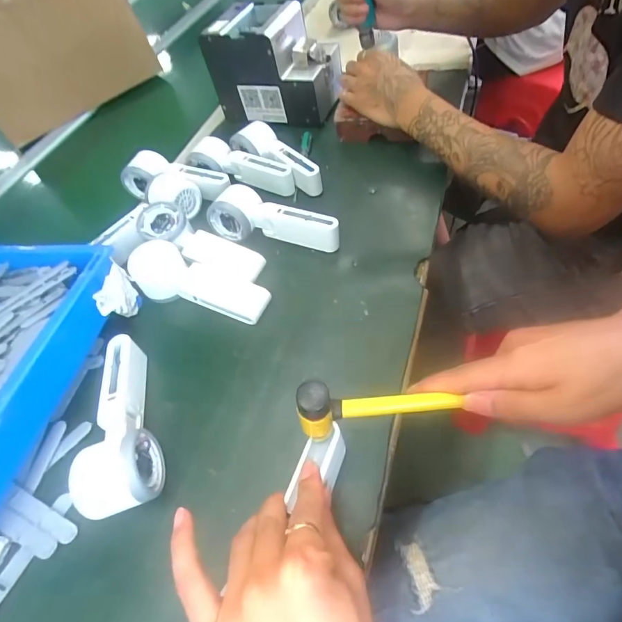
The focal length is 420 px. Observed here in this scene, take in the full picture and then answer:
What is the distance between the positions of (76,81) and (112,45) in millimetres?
103

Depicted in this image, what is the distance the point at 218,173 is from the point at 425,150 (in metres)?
0.293

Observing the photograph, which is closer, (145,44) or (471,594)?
(471,594)

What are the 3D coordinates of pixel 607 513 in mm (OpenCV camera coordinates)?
(266, 180, 373)

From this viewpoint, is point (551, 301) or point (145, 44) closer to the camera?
point (551, 301)

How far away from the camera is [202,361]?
454 millimetres

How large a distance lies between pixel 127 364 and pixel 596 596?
1.539 feet

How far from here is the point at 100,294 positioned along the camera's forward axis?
0.462 metres

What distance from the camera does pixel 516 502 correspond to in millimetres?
402

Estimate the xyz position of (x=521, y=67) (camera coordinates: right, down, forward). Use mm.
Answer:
(609, -705, 1139)

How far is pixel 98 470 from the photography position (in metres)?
0.368

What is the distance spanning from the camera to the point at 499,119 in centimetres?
121.6

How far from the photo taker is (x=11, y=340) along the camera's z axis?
428 millimetres

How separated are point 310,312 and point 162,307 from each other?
176mm

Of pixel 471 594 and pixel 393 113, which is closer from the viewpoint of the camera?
pixel 471 594

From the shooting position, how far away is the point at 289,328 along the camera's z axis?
17.94 inches

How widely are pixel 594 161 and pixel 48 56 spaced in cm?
92.2

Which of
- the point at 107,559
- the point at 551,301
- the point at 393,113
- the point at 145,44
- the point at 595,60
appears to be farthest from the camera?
the point at 145,44

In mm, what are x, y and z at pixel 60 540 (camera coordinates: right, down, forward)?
(-207, 190, 373)

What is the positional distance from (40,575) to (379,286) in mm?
392

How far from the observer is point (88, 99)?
0.875 meters

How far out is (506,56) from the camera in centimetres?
109.4

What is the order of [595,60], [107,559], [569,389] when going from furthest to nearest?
[595,60] → [107,559] → [569,389]
